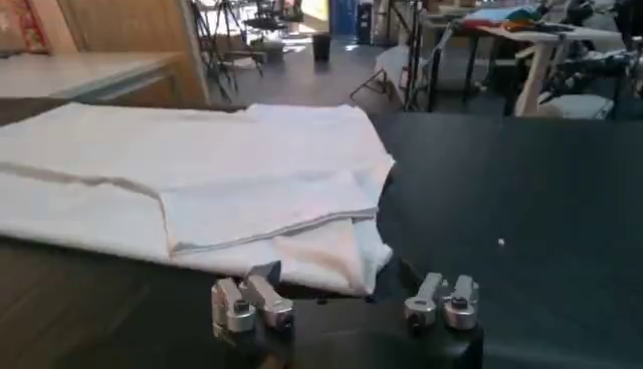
What's the range from the camera to point (63, 45) (inches)? Just the number. 55.3
Between point (141, 146) and point (531, 183), which is further from where the shot was taken? point (141, 146)
Estimate how far point (531, 183) lies from point (619, 338) in the physical scene. [inches] Just the number. 7.4
Depth estimate for point (80, 198), please. [inches] Just the number. 13.8
Say whether point (419, 71) is located less than 230 inches from the camera that shot this. Answer yes or no. Yes.
Give me the depth of point (619, 338). [inches] Just the number. 7.8
Could you tell me how far apart point (63, 45) and point (260, 190) really are (inches)? Just the number. 64.1
